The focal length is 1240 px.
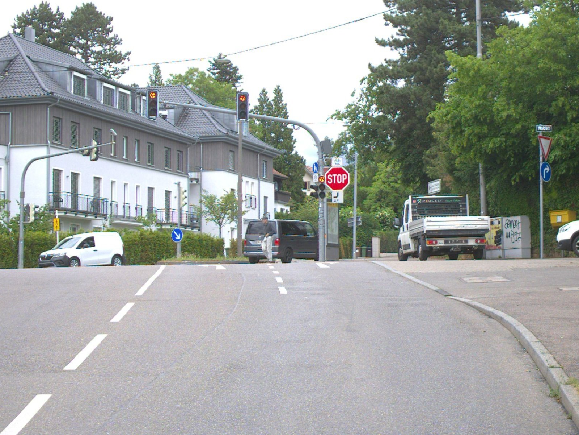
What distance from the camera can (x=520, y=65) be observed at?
126ft

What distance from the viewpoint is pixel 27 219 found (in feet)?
224

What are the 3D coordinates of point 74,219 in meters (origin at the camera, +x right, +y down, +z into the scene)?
(-10.78, 0.12, 62.08)

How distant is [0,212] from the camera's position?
231 feet

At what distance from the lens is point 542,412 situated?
9.36m

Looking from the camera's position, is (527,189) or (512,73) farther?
(527,189)

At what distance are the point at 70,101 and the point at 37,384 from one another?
61816mm

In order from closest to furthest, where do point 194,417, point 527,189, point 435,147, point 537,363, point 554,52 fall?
point 194,417
point 537,363
point 554,52
point 527,189
point 435,147

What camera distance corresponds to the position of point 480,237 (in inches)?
1544

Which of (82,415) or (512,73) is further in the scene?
(512,73)

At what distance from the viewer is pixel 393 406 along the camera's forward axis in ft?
31.3

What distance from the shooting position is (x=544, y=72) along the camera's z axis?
124 ft

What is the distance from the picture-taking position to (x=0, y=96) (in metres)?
72.1

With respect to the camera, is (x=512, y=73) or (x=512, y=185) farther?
(x=512, y=185)

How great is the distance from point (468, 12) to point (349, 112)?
6.85 m

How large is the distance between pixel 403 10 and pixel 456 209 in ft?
66.6

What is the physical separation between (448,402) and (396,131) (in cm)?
4418

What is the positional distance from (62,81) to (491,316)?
60.9 m

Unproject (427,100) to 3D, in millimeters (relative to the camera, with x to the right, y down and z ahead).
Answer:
(5925, -4960, 52966)

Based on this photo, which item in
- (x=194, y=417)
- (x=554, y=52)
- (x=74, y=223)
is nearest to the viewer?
(x=194, y=417)

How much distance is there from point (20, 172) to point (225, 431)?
6487cm

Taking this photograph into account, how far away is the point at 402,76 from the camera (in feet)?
176

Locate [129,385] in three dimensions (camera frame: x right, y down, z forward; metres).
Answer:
(-1.37, 1.42, 10.62)
